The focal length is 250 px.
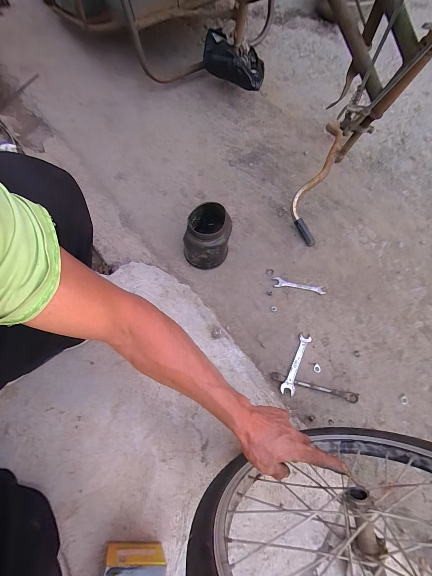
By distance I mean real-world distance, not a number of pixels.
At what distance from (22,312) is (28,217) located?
0.088m

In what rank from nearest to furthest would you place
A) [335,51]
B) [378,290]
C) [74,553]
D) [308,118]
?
[74,553], [378,290], [308,118], [335,51]

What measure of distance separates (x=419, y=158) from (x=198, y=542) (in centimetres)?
142.1

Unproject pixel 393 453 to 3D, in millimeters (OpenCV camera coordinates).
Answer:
(346, 324, 487)

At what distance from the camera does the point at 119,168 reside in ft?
3.044

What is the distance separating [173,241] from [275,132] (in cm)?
70.1

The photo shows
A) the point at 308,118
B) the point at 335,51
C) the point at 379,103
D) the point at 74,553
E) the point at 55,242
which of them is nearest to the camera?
the point at 55,242

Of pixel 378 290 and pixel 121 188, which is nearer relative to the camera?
pixel 378 290

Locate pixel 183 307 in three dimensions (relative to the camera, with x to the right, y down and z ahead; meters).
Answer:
(-0.093, 0.055, 0.716)

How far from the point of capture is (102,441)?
52.4 cm

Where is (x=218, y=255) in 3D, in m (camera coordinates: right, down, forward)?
(0.006, -0.094, 0.716)

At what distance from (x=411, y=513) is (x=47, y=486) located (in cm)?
79.0

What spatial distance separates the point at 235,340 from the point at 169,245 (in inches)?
14.42

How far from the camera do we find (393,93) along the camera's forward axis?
606mm

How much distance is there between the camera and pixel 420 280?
80.3 centimetres

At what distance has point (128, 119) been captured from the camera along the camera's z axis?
3.438 ft

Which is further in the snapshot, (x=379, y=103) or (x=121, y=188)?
(x=121, y=188)

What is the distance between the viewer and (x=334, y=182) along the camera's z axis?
954mm

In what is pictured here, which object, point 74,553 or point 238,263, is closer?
point 74,553

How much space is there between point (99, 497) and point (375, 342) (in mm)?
768

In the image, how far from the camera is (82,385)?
56.3 centimetres

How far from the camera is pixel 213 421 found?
0.574 metres

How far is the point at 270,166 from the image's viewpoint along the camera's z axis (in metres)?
0.978
